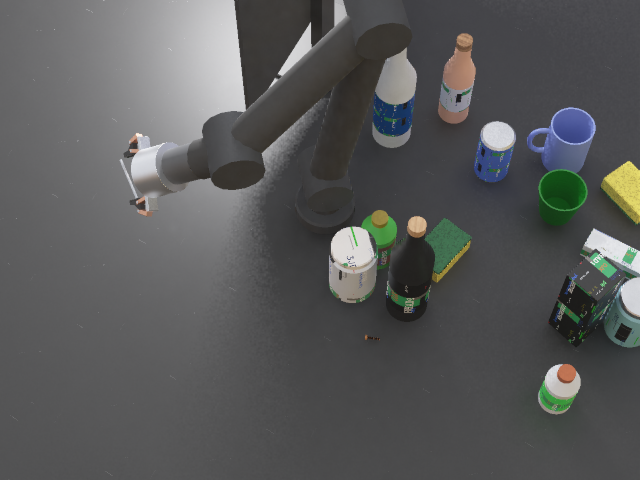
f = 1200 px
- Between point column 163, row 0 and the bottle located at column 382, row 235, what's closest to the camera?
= bottle located at column 382, row 235
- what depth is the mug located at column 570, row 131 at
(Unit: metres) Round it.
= 2.3
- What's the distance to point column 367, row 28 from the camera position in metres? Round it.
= 1.7
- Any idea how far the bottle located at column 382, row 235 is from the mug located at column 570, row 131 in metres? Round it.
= 0.5
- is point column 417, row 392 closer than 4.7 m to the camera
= Yes.
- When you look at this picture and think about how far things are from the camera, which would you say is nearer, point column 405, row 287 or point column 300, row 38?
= point column 405, row 287
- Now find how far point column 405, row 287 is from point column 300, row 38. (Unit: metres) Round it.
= 0.7
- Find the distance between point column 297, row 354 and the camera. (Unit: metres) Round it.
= 2.1
